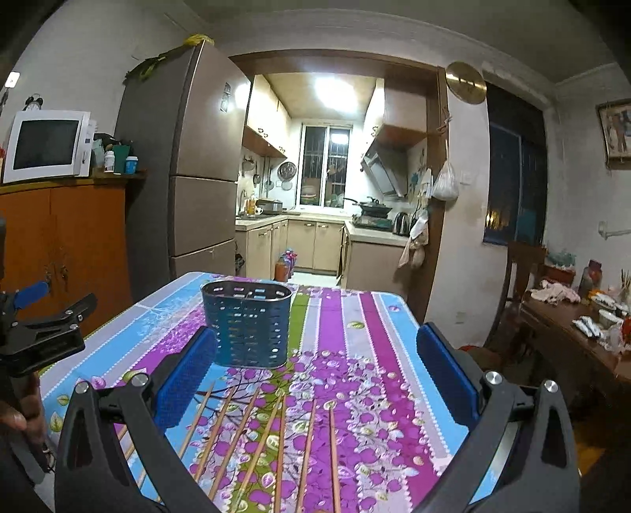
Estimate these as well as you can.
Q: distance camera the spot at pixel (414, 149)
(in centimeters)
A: The spot at pixel (414, 149) sits about 198.2 cm away.
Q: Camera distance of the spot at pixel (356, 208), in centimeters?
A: Depth: 362.2 cm.
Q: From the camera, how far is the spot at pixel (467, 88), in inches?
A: Roughly 45.4 in.
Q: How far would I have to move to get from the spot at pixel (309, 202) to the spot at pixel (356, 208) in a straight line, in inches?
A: Roughly 29.2 in in a straight line.
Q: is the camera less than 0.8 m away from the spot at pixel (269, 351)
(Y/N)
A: Y
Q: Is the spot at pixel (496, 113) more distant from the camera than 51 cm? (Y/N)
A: Y
